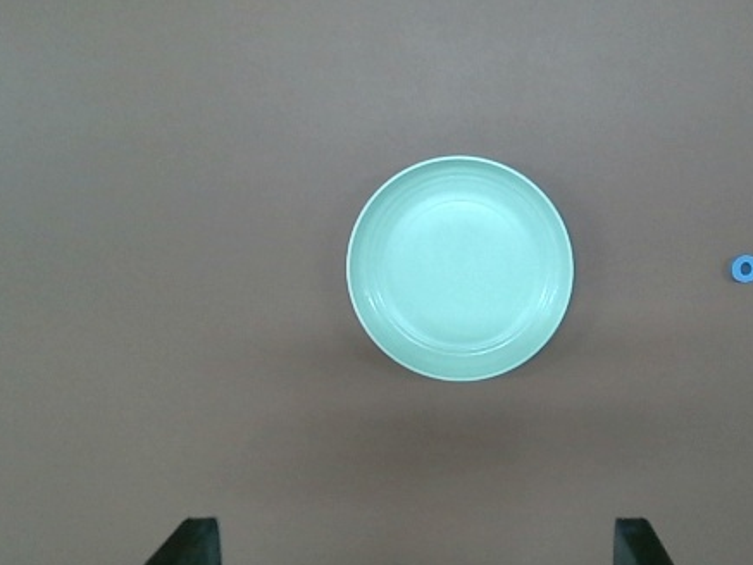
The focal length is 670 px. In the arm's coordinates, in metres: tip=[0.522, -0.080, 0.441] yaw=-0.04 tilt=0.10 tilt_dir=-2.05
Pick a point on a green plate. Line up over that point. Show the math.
Green plate: pixel (459, 259)
Spot straight below the gripper: (471, 261)
Offset right in the image ≈ -0.011 m
Offset up in the image ≈ 0.003 m
Image right, in the arm's axes = (cos(yaw), sin(yaw)) = (cos(-0.04), sin(-0.04)) = (0.999, -0.040)
Image up, in the arm's axes = (-sin(yaw), cos(yaw)) = (0.040, 0.999)
Move = offset right * image right + offset up * image up = -0.011 * (0.999, -0.040) + 0.003 * (0.040, 0.999) = (-0.011, 0.003) m
Target = tip + move = (0.522, -0.080) + (-0.011, 0.003) = (0.511, -0.077) m
Distance to move = sqrt((-0.011)^2 + 0.003^2) = 0.011 m
Lined up before moving (within 0.02 m)? 0.011 < 0.02, so yes
